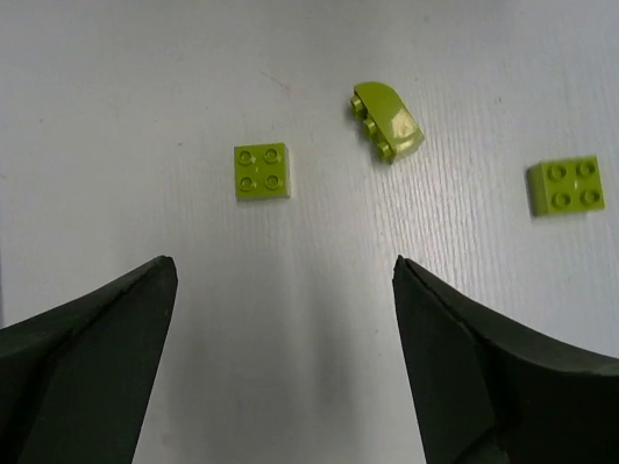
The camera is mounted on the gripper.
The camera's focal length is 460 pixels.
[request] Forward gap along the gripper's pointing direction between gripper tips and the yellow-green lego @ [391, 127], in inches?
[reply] It's 5 inches.
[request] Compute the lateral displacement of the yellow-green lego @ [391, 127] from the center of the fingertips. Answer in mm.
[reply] 56 millimeters right, more or less.
